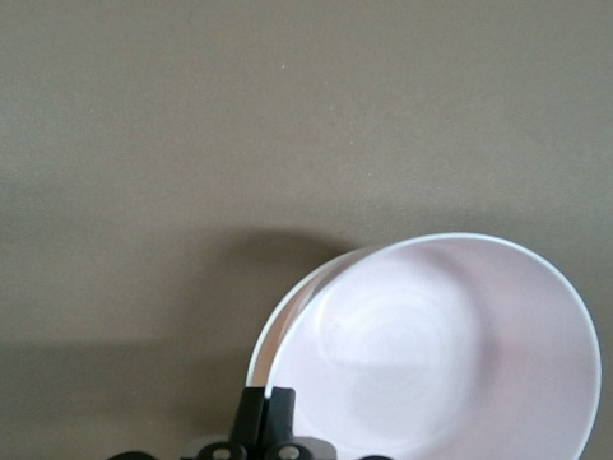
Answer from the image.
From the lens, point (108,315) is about 20.3 cm away.
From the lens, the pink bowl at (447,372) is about 20.2 cm away.
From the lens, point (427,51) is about 23.2 cm away.
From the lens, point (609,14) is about 25.7 cm away.
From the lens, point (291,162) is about 21.9 cm away.
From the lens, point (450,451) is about 19.2 cm away.
